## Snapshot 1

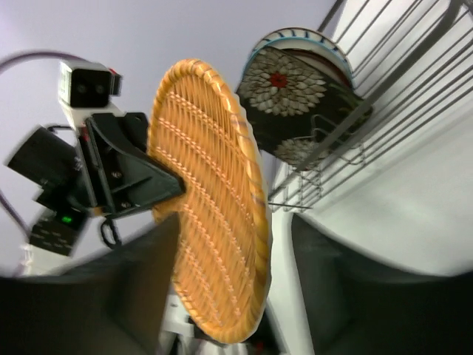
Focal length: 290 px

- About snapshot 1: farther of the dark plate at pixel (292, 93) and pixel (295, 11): Pixel (295, 11).
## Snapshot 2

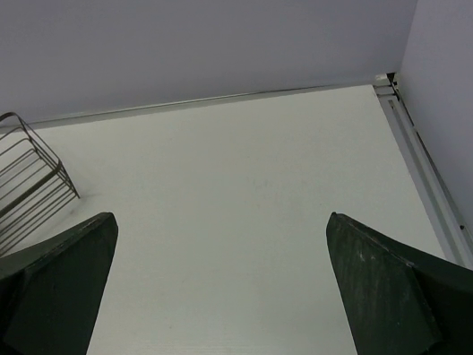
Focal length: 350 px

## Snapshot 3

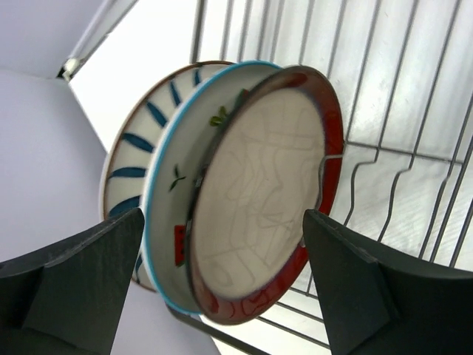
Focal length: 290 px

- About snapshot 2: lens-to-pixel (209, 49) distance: 73.1 cm.
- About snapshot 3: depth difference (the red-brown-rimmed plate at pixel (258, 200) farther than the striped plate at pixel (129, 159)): 2.9 cm.
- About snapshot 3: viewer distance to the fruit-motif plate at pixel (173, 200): 18.7 cm.
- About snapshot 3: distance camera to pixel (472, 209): 26.2 cm.
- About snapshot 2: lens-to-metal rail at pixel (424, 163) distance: 63.2 cm.
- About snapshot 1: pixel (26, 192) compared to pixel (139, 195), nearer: Pixel (139, 195).
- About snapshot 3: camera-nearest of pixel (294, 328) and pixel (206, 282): Pixel (206, 282).
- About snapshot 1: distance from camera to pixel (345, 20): 66.5 cm.
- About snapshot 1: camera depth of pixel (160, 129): 23.8 cm.
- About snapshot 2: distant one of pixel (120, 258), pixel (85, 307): Pixel (120, 258).
